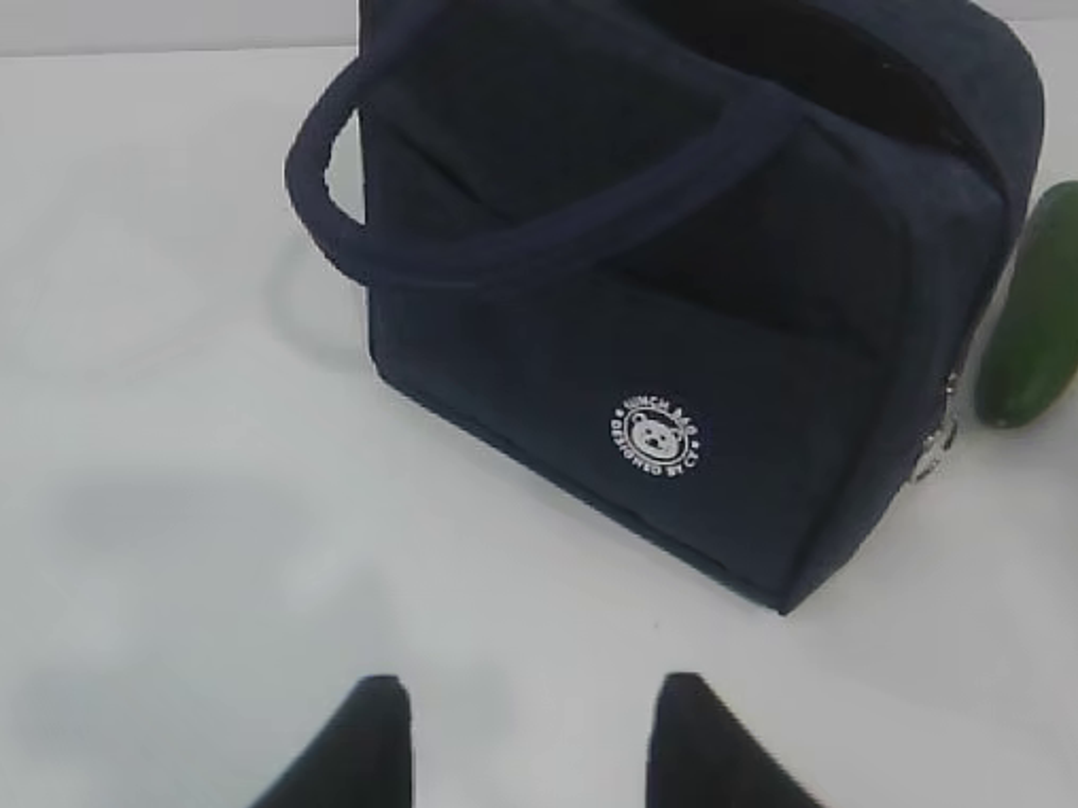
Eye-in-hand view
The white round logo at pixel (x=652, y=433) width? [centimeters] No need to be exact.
3 cm
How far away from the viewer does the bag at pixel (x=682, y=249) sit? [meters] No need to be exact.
0.31 m
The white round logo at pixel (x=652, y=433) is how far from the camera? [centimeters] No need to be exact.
36 cm
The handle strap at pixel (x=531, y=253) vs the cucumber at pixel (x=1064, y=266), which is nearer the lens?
the handle strap
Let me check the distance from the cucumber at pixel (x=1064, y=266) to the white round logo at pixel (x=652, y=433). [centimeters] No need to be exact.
22 cm
